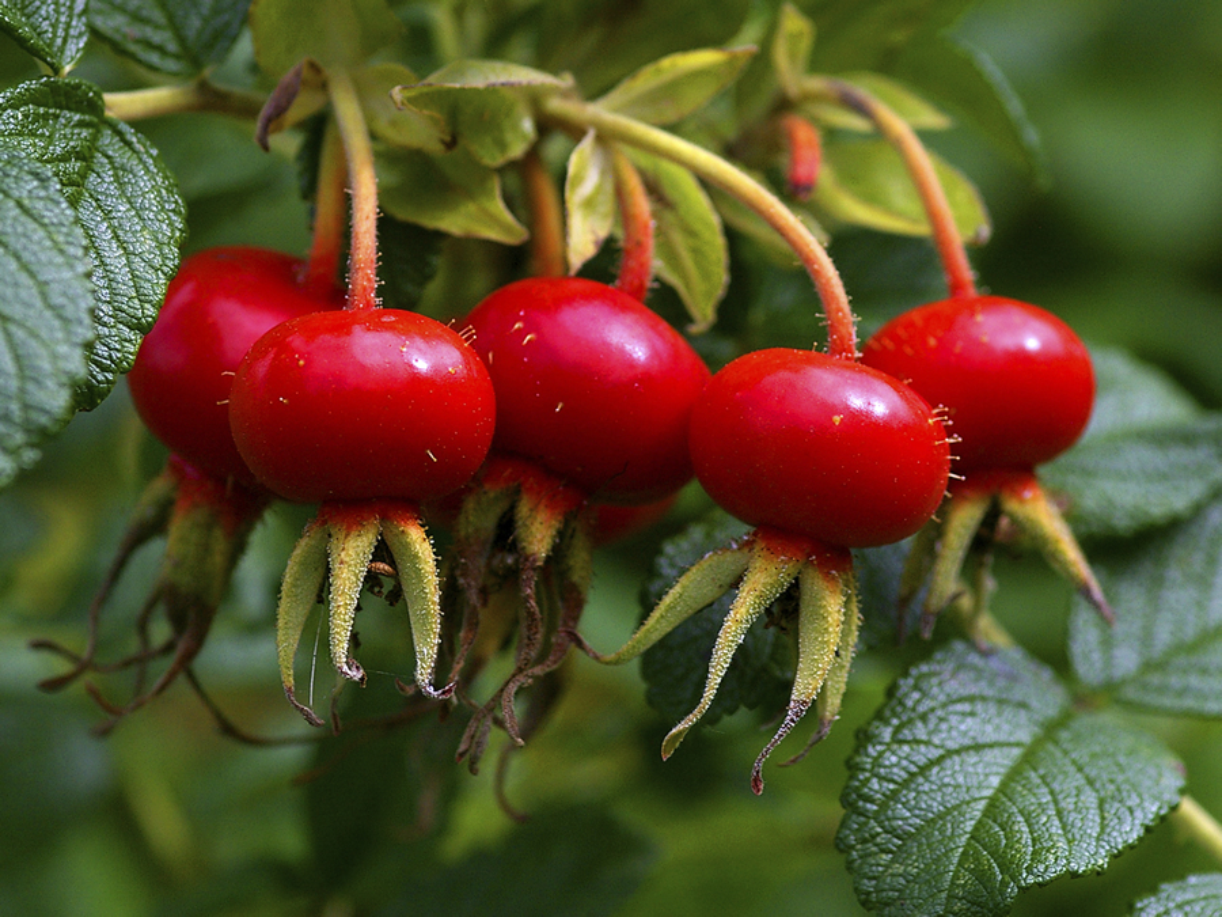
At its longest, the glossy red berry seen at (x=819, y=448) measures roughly two centimetres.
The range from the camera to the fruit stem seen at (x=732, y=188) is nineteen centimetres.
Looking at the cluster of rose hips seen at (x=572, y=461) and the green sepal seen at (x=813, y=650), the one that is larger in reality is the cluster of rose hips.
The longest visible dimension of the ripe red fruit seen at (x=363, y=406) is two centimetres.
